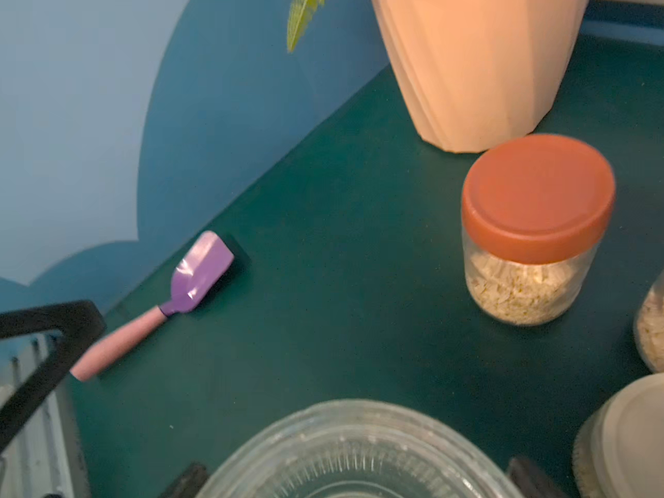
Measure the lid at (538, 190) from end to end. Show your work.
Physical size ≈ 8.0 cm
Endpoints: (538, 134), (538, 263)
Size in the image = 263 − 134 = 129 px
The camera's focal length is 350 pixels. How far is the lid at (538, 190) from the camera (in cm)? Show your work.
Depth = focal length × physical size ÷ size in the image = 350 × 8.0 ÷ 129 = 21.7 cm
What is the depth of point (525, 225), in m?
0.195
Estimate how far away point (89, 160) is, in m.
0.401
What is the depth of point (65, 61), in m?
0.351
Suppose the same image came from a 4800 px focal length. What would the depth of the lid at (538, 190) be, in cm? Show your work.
Depth = focal length × physical size ÷ size in the image = 4800 × 8.0 ÷ 129 = 297.7 cm
